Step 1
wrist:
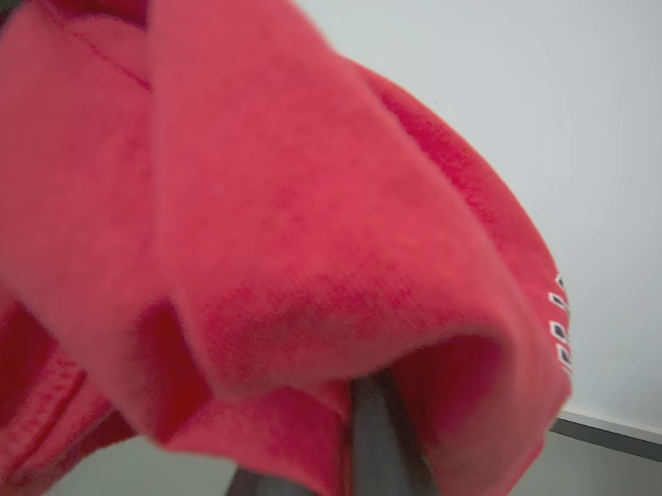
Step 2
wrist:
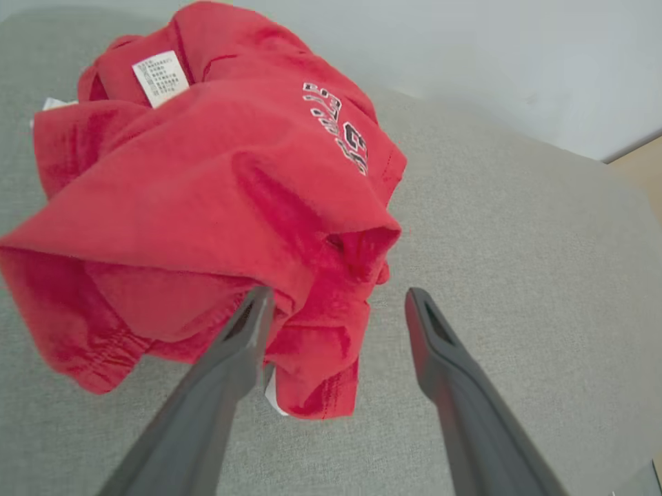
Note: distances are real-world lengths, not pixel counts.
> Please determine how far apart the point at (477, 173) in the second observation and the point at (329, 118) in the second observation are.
10.5 inches
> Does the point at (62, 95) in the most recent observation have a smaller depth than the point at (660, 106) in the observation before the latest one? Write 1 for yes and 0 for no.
1
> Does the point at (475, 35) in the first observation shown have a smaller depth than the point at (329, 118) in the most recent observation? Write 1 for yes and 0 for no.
0
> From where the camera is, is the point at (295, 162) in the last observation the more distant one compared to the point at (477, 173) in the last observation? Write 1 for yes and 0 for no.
0
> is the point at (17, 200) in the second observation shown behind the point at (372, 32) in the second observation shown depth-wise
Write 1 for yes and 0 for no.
0
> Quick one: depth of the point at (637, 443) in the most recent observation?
11.4 inches
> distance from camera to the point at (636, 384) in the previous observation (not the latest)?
20.7 inches
